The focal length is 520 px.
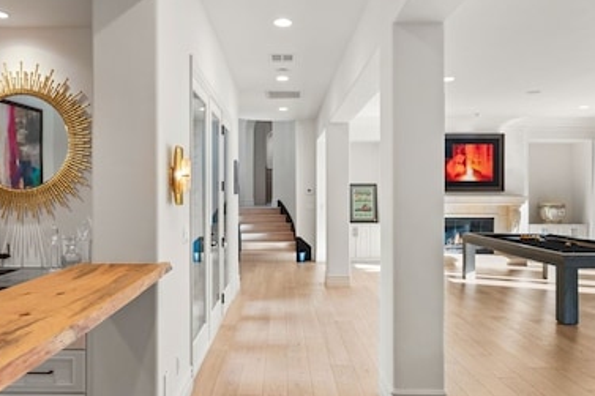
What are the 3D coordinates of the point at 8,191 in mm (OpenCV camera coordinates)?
(-1674, -37, 2974)

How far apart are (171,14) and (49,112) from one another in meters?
0.90

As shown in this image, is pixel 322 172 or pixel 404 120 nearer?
pixel 404 120

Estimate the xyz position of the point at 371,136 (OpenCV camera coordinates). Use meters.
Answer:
(1.48, -1.24, 10.60)

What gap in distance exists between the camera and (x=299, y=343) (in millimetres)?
4693

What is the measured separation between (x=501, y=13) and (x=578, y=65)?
95.1 inches

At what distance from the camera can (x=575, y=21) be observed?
4628 mm

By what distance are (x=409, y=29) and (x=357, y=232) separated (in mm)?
7822

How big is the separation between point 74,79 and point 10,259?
111cm

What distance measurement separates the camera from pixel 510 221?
10.6 meters

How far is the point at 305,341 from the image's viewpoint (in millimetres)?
4738

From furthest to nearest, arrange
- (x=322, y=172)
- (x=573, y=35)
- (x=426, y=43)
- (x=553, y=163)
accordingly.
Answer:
1. (x=553, y=163)
2. (x=322, y=172)
3. (x=573, y=35)
4. (x=426, y=43)

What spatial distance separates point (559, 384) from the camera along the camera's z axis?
3774 millimetres

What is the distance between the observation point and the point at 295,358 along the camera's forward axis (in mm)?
4223

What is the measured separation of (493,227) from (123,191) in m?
9.70

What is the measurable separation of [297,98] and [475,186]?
15.7ft

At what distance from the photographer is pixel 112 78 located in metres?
2.56

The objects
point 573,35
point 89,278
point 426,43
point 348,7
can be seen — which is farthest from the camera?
point 573,35

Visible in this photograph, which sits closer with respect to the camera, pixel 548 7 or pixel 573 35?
pixel 548 7

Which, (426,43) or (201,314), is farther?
(201,314)

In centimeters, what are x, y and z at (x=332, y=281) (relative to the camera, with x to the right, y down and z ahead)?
(50, 123, 773)

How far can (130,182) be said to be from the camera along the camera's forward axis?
254 centimetres

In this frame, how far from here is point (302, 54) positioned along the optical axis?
18.0ft
